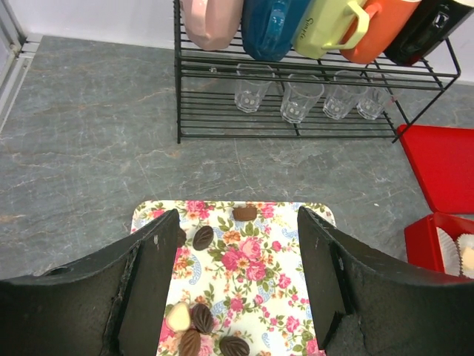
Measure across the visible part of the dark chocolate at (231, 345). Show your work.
Actual size ≈ 3.4 cm
Endpoints: (219, 345), (248, 345)
Size in the image = 248 - 219 = 29 px
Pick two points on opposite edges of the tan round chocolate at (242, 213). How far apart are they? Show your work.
Actual size ≈ 3.4 cm
Endpoints: (233, 215), (256, 212)
Size in the image = sqrt((256 - 233)^2 + (215 - 212)^2) = 23 px
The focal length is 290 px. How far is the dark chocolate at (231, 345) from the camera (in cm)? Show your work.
Depth = focal length * actual size / size in the image = 290 * 3.4 / 29 = 34.0 cm
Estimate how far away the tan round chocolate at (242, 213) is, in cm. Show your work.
Depth = focal length * actual size / size in the image = 290 * 3.4 / 23 = 42.9 cm
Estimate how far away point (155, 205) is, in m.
0.410
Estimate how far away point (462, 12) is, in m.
0.373
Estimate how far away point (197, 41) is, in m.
0.374
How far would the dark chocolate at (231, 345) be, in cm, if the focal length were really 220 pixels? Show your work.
Depth = focal length * actual size / size in the image = 220 * 3.4 / 29 = 25.8 cm
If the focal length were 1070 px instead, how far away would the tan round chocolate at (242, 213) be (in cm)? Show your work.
Depth = focal length * actual size / size in the image = 1070 * 3.4 / 23 = 158.2 cm
